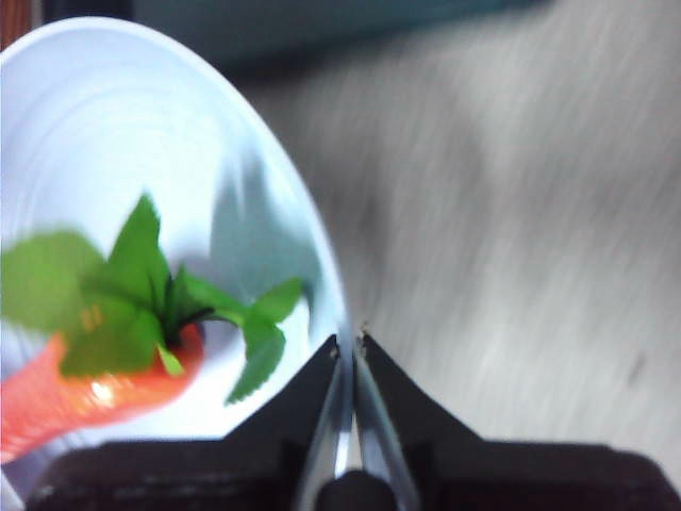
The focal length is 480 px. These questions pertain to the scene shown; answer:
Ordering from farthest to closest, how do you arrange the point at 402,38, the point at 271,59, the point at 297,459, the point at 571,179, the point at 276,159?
the point at 271,59 > the point at 402,38 > the point at 571,179 > the point at 276,159 > the point at 297,459

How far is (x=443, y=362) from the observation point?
0.194m

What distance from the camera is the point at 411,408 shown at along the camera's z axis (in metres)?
0.090

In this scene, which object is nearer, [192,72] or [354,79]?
[192,72]

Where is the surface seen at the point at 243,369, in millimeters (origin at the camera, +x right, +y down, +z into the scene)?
(-37, 40, 166)

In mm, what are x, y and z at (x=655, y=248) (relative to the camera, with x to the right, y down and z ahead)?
(102, -2, 160)

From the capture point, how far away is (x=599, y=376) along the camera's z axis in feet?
0.553

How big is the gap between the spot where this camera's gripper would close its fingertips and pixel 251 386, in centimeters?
5.7

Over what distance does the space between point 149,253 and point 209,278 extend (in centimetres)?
2.3

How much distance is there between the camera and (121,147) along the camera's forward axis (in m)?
0.176

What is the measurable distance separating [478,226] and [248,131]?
9.3cm

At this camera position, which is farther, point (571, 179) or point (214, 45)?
point (214, 45)

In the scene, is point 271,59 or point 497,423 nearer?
point 497,423

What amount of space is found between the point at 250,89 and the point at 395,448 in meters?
0.196

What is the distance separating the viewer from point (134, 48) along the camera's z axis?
15.3 centimetres

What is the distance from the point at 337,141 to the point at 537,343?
0.384 ft

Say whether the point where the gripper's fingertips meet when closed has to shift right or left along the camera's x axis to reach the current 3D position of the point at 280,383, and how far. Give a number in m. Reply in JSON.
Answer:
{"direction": "left", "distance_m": 0.024}

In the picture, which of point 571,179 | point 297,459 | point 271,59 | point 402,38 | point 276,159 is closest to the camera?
point 297,459

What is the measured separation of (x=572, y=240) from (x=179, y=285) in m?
0.141

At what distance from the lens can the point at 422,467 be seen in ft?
0.209

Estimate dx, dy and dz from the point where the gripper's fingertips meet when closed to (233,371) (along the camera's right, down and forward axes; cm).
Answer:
(-4.2, 1.2, 5.0)

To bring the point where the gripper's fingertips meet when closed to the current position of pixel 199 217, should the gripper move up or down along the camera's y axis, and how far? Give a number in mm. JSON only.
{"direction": "up", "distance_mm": 43}

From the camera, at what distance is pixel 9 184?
18.8cm

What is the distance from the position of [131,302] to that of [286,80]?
0.398 feet

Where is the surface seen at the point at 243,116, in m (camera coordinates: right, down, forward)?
(-0.033, -0.043, 0.151)

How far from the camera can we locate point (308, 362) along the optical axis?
0.362 feet

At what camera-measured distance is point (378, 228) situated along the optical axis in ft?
0.671
